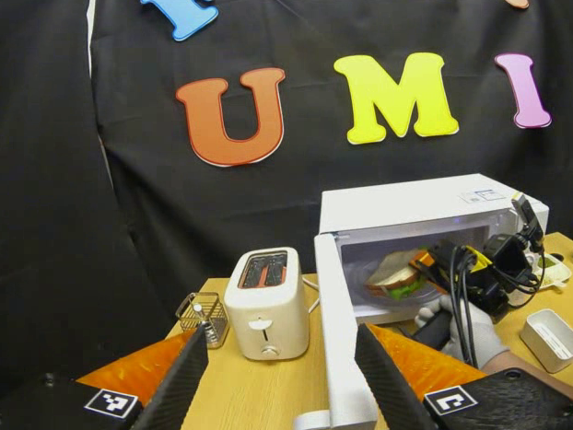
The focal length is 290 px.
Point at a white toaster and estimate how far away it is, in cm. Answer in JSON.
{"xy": [266, 291], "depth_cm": 42.8}
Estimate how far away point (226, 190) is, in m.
0.770
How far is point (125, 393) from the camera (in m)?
0.073
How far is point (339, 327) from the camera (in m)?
0.224
